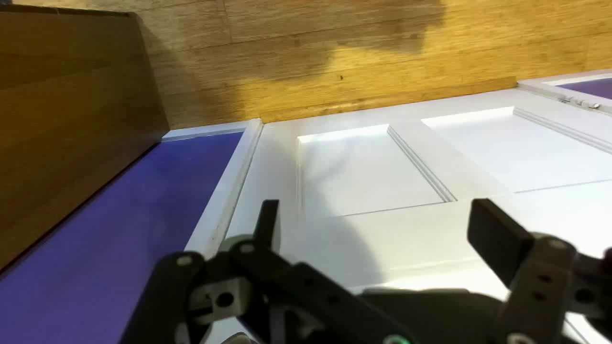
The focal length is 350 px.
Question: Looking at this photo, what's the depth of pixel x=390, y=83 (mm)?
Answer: 1050 millimetres

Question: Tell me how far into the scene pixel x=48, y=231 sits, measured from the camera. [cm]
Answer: 67.2 centimetres

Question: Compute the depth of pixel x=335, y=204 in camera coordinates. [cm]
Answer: 61.0 centimetres

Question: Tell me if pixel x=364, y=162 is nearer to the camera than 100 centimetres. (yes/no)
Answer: yes

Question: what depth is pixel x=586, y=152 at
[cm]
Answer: 65.0 centimetres

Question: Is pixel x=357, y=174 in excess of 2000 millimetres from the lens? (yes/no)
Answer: no

